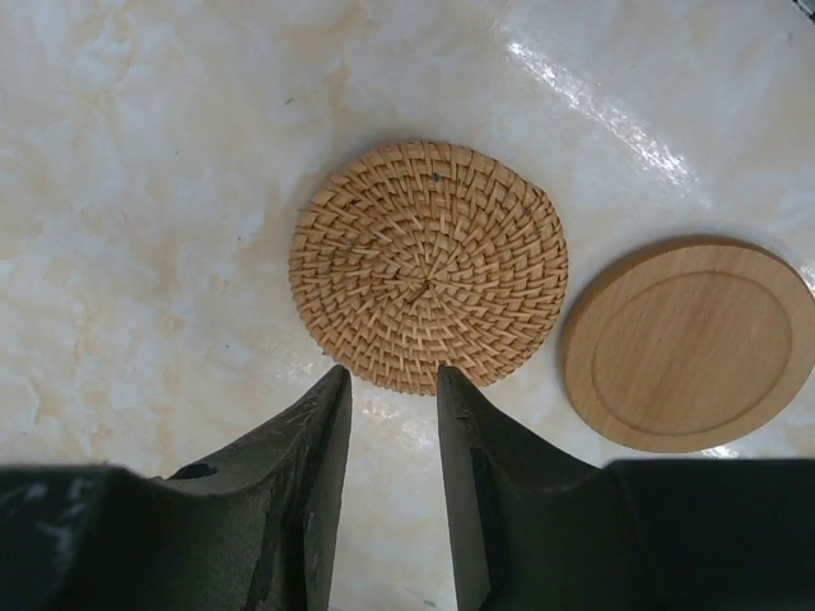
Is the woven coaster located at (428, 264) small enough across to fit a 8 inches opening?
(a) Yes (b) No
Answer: (a)
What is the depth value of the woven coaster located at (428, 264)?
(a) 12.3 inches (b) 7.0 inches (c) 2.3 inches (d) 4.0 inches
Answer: (b)
